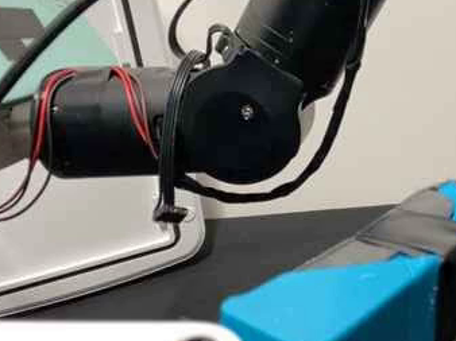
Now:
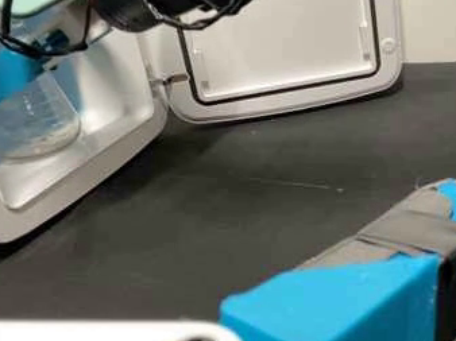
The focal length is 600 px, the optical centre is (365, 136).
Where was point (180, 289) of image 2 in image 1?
out of view
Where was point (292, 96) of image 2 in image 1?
[75, 281]
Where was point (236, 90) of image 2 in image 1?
[4, 283]
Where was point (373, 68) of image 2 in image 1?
[171, 239]
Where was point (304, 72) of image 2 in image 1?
[89, 252]
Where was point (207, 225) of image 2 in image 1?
out of view
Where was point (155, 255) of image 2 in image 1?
out of view
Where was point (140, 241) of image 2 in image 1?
out of view
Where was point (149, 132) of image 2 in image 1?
out of view
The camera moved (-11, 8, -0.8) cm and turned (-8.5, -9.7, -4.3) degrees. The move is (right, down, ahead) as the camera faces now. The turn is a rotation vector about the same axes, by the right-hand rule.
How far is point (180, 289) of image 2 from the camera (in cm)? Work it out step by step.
Same point in image 1: out of view, so can't triangulate
Depth ≈ 39.8 cm
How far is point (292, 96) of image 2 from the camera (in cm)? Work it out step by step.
Same point in image 1: (75, 281)
Lens distortion: too large to triangulate
Depth ≈ 68.7 cm
